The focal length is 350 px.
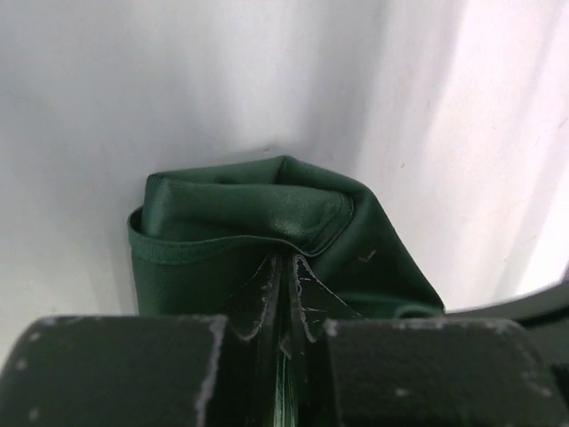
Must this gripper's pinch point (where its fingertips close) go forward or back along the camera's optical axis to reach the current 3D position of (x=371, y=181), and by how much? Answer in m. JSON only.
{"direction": "forward", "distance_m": 0.033}

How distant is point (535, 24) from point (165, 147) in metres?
0.249

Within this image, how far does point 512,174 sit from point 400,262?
0.193m

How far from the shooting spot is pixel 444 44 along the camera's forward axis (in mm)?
175

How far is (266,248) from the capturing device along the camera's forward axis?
0.442 ft

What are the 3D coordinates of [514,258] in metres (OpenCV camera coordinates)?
(0.257, 0.049, 0.376)

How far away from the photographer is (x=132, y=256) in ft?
0.388

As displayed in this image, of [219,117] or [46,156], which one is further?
[219,117]

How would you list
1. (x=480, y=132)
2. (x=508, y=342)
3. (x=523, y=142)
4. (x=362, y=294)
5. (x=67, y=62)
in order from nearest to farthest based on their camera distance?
(x=508, y=342)
(x=67, y=62)
(x=362, y=294)
(x=480, y=132)
(x=523, y=142)

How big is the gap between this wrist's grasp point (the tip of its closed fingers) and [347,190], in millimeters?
41

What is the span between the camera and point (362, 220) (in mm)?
153

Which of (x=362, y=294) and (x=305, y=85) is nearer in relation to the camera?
(x=305, y=85)

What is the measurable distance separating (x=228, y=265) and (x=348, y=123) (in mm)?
84

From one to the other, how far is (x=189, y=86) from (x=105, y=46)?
1.01 inches

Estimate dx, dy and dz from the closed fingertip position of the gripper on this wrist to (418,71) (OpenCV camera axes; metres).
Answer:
(0.070, -0.089, 0.022)

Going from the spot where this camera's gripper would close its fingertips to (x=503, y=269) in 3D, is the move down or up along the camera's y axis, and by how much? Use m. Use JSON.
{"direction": "down", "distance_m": 0.042}

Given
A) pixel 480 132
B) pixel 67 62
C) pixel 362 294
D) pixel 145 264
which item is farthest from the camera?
pixel 480 132

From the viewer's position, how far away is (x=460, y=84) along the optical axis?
0.645ft

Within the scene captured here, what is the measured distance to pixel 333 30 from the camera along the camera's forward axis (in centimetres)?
13.5

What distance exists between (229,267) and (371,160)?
0.305 ft

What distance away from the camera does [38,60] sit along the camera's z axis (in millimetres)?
87

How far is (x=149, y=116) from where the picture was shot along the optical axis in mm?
107

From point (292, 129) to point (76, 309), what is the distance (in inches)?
4.03

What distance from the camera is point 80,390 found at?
2.9cm

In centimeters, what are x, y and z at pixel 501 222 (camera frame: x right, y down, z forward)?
(20.2, 0.8, 31.3)

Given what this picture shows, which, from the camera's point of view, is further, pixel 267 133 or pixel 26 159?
pixel 267 133

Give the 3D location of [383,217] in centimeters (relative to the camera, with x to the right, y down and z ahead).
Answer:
(4.7, 0.1, 16.1)
